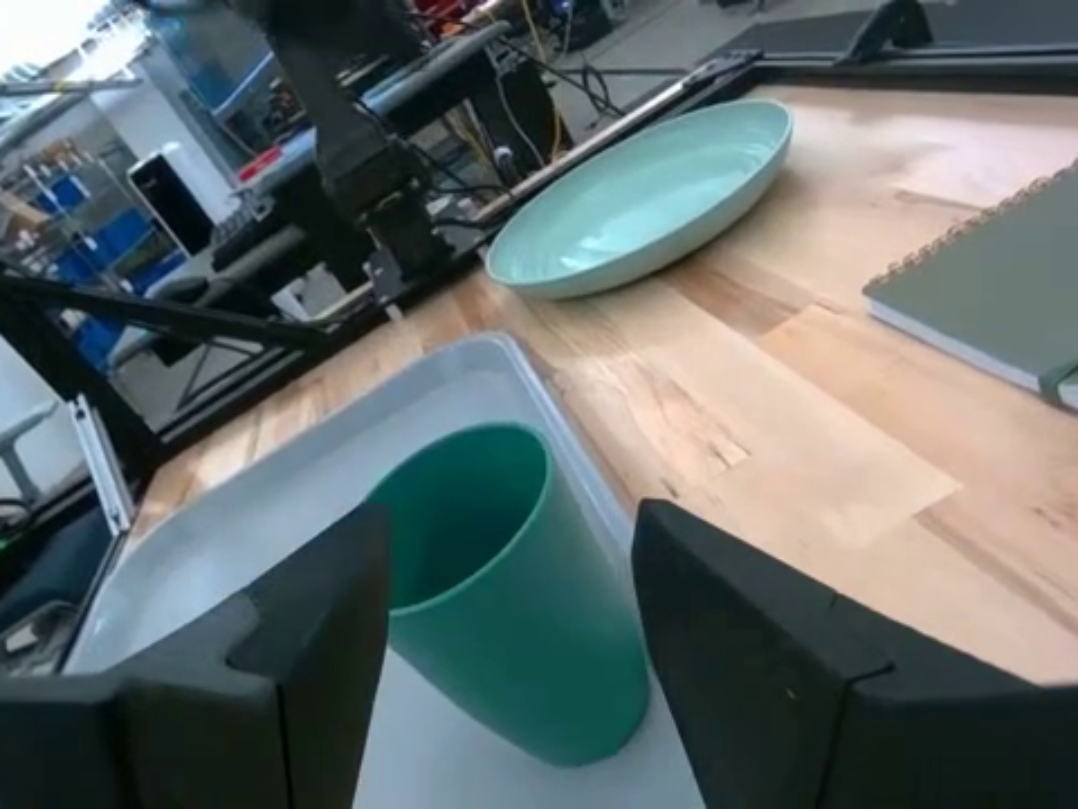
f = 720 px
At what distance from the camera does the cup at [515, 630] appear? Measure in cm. 20.9 cm
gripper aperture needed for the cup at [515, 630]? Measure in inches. 2.8 in
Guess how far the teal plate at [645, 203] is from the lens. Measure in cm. 61.9 cm
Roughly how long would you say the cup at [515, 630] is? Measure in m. 0.123 m
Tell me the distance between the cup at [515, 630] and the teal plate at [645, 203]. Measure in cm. 49.9 cm
